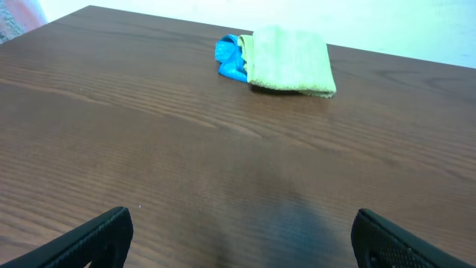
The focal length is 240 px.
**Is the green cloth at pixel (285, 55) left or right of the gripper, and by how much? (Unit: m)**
right: 0.071

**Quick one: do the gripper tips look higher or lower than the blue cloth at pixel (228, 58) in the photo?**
lower

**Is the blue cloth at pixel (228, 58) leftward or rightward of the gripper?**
left

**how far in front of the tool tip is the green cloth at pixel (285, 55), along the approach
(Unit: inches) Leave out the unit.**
12.9

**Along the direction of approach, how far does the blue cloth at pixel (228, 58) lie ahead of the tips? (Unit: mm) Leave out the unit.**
368

